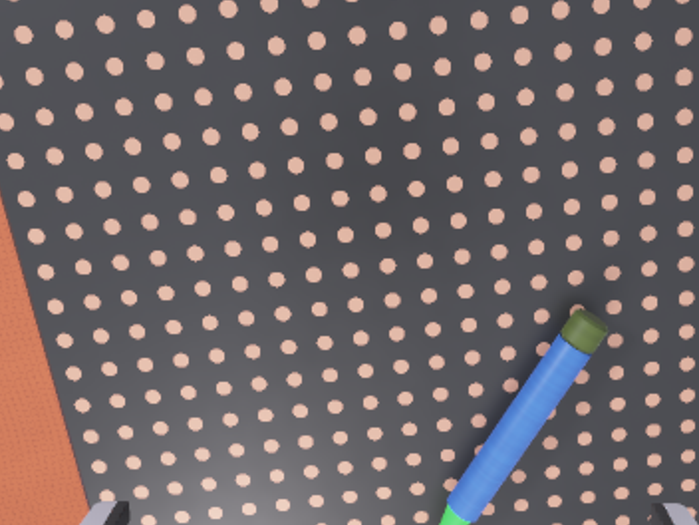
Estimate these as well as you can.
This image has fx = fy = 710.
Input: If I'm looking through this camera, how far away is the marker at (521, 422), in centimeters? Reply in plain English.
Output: The marker at (521, 422) is at a depth of 23.0 centimeters.
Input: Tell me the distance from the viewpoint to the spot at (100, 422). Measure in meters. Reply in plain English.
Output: From where the picture was taken, the spot at (100, 422) is about 0.249 meters away.
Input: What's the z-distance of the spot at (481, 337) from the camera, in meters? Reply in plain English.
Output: The camera is separated from the spot at (481, 337) by 0.233 meters.
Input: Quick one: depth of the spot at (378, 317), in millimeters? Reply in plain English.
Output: The spot at (378, 317) has a depth from the camera of 232 millimeters.
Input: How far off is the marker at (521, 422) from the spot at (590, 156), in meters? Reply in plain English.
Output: The distance separating the spot at (590, 156) and the marker at (521, 422) is roughly 0.088 meters.
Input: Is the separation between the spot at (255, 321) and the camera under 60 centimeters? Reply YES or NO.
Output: YES
